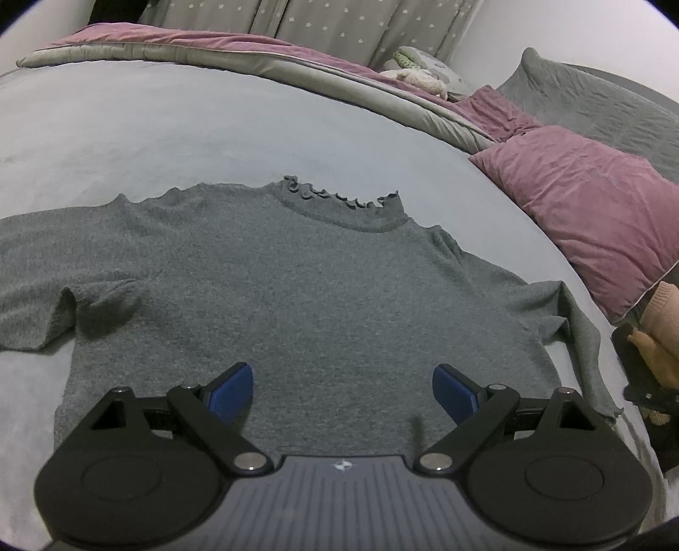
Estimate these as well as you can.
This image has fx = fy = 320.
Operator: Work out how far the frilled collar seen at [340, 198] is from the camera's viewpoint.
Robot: about 335 mm
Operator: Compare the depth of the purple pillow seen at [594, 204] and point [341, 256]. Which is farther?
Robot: the purple pillow seen at [594, 204]
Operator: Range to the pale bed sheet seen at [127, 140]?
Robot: about 285 mm
